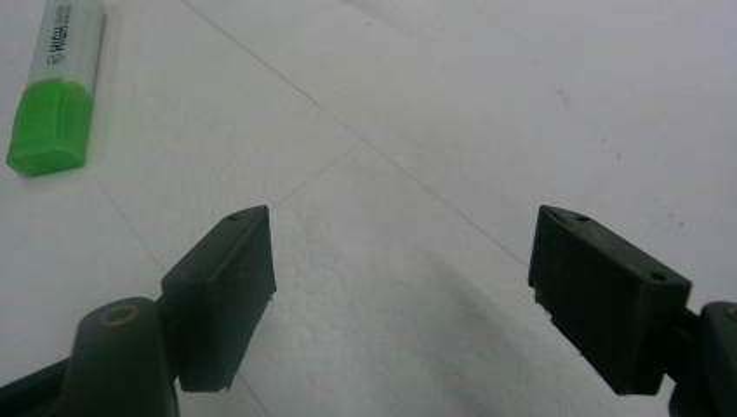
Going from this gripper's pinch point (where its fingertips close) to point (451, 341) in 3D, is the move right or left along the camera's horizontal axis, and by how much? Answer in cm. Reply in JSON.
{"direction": "right", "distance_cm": 1.8}

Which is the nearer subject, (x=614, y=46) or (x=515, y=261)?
(x=515, y=261)

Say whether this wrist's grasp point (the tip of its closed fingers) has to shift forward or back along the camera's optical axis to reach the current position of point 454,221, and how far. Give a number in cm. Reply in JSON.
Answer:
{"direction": "forward", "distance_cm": 3.2}

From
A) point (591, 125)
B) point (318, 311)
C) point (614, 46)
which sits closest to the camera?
point (318, 311)

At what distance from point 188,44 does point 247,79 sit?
0.149ft

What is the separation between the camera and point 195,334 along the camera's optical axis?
0.065 m

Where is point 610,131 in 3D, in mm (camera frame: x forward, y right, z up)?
(168, 109, 35)

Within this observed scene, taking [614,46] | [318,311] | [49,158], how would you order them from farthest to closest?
[614,46]
[49,158]
[318,311]

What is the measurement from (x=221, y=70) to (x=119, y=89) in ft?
0.161

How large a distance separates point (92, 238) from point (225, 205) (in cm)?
4.9

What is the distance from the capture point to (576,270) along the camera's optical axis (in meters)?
0.081

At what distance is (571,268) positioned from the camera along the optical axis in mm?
82

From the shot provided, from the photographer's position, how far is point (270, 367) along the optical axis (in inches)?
4.62

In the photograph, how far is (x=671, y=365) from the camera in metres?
0.067

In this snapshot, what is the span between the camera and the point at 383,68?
0.188 metres

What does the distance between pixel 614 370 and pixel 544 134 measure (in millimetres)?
118

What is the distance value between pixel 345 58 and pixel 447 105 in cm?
5.9

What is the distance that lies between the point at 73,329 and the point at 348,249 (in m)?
0.094

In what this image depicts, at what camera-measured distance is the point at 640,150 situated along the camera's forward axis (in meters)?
0.163

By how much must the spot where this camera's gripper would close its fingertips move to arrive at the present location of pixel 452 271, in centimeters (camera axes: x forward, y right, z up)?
(2.1, 2.1, -1.6)

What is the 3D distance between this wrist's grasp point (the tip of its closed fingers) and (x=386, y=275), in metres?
0.027

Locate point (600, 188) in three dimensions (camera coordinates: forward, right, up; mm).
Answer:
(152, 94, 8)

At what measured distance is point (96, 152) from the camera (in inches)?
6.33

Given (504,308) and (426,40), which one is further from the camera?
(426,40)

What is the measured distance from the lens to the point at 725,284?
0.133 metres

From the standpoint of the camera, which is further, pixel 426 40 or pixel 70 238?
pixel 426 40

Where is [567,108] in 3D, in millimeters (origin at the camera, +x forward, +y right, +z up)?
(175, 93, 46)
